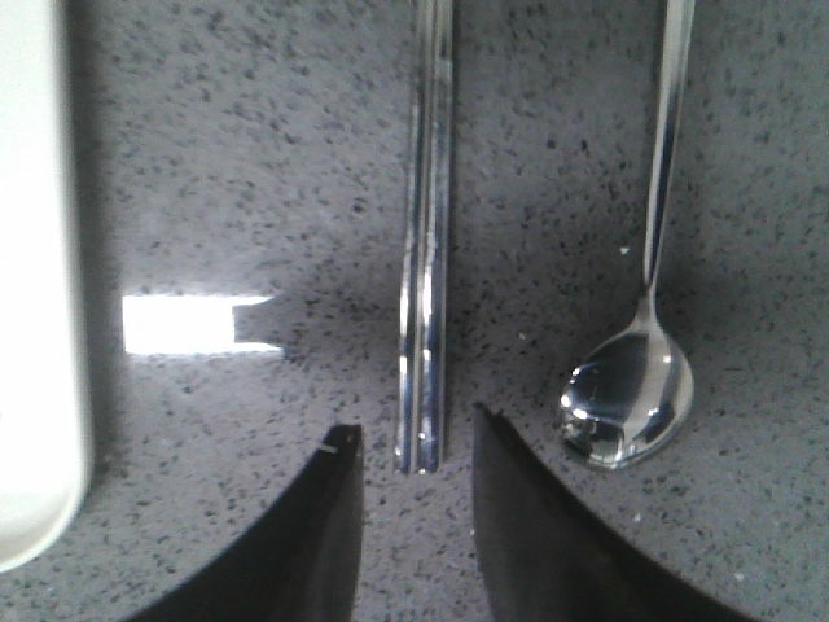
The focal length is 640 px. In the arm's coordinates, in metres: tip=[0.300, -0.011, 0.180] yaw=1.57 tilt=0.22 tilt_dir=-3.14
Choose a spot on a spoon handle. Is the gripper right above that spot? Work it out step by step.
Spoon handle: pixel (675, 80)
Spot straight below the gripper: (424, 376)
Offset right in the picture ≈ 0.068 m
Offset up in the picture ≈ 0.080 m
Picture right, in the arm's axes = (cos(yaw), sin(yaw)) = (cos(1.57), sin(1.57)) = (0.001, 1.000)
Picture up, in the arm's axes = (-sin(yaw), cos(yaw)) = (-1.000, 0.001)
Move = offset right · picture right + offset up · picture up = 0.068 · (0.001, 1.000) + 0.080 · (-1.000, 0.001) = (-0.080, 0.068) m
New position = tip + move = (0.300, -0.011) + (-0.080, 0.068) = (0.220, 0.057) m
Distance to move = √((-0.080)² + 0.068²) = 0.105 m
Lined up (within 0.02 m)? 0.105 ≥ 0.02, so no
